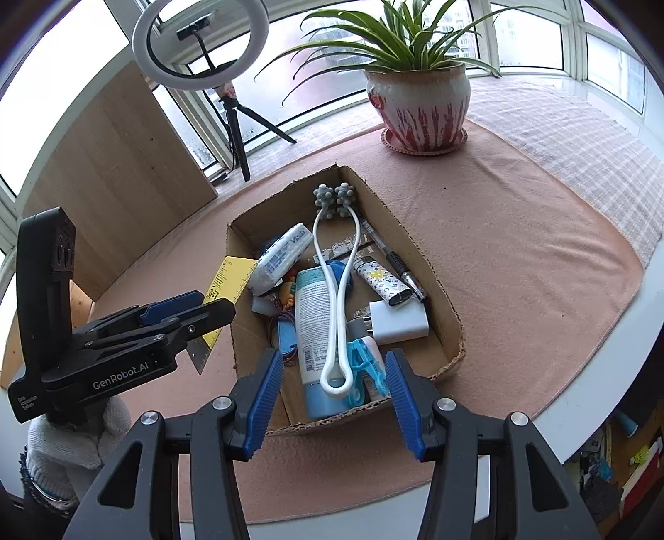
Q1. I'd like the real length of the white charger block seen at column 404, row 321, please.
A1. 4.6 cm.

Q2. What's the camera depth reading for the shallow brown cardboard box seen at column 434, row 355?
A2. 20.1 cm.

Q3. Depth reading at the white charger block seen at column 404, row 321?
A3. 20.1 cm.

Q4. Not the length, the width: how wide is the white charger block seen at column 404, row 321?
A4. 2.9 cm.

